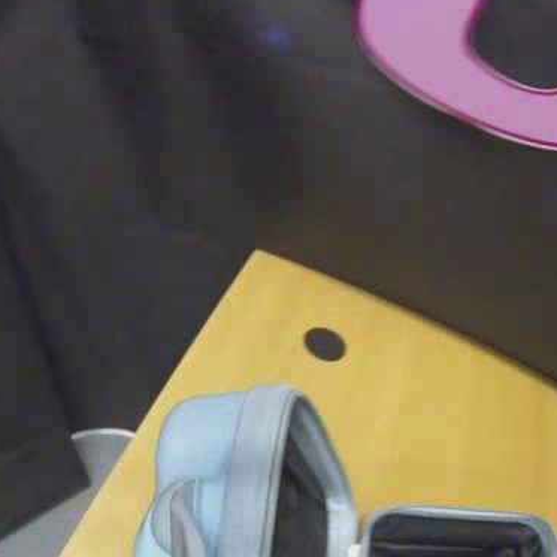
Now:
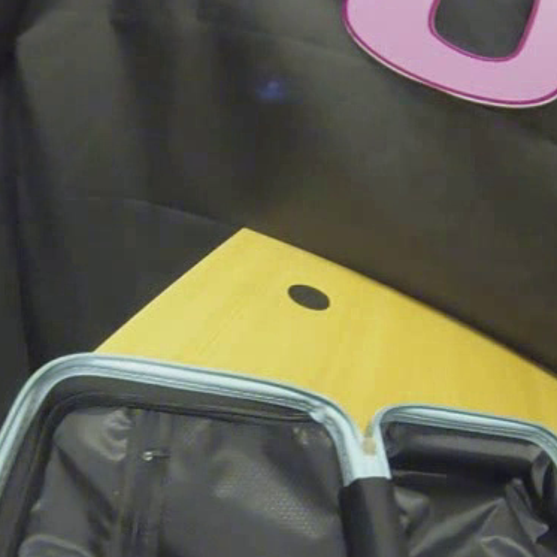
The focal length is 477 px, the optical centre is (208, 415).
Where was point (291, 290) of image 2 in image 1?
[308, 337]
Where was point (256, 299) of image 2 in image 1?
[275, 352]
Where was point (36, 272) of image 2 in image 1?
[47, 293]
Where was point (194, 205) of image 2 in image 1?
[203, 228]
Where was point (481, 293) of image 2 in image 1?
[503, 326]
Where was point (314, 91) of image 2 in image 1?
[327, 114]
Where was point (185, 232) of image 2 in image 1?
[198, 259]
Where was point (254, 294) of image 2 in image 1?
[273, 346]
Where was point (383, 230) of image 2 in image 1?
[403, 262]
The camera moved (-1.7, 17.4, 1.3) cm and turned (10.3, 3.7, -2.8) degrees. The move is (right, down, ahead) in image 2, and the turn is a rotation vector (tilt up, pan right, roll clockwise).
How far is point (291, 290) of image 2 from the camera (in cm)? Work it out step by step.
Same point in image 1: (308, 337)
Lens distortion: too large to triangulate
Depth by eye ≈ 59.1 cm
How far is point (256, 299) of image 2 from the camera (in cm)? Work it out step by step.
Same point in image 1: (275, 352)
Lens distortion: too large to triangulate
Depth by eye ≈ 56.0 cm
